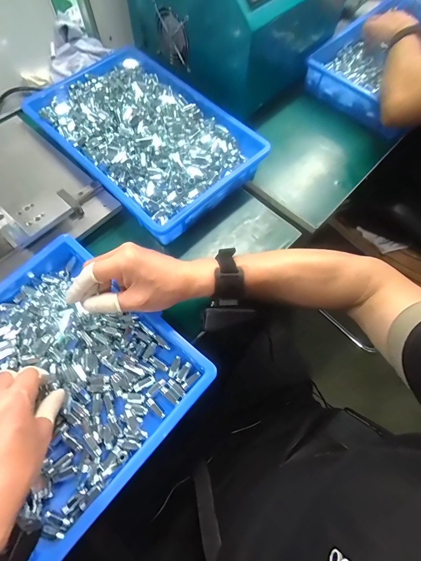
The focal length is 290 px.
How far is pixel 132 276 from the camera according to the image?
315 millimetres

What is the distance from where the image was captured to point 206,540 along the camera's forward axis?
371 millimetres

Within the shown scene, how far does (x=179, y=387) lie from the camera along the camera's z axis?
14.38 inches

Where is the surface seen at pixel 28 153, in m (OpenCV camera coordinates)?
(-0.313, -0.219, 0.496)

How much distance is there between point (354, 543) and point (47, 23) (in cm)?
81.2

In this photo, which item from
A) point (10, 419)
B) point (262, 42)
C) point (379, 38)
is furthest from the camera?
point (379, 38)

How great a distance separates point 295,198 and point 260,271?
231 mm

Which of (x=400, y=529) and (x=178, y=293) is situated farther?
(x=178, y=293)

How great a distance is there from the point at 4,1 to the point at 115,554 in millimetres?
921

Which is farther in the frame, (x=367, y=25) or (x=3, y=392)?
(x=367, y=25)

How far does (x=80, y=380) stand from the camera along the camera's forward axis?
36.1cm

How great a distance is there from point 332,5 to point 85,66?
508mm

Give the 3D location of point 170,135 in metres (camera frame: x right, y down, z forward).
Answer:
(-0.068, -0.244, 0.486)

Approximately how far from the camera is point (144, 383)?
1.193 ft

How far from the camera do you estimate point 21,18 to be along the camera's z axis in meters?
0.491

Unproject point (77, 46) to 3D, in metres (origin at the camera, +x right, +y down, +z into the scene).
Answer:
(-0.252, -0.444, 0.548)

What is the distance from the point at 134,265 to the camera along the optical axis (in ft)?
1.022

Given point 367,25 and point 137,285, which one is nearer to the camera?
point 137,285

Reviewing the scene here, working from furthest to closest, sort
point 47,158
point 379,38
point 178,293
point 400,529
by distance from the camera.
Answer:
1. point 379,38
2. point 47,158
3. point 178,293
4. point 400,529

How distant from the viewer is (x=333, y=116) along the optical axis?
58.6 centimetres

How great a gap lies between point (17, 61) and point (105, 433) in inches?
25.30

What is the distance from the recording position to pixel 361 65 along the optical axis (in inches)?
24.69

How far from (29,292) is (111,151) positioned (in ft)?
0.811
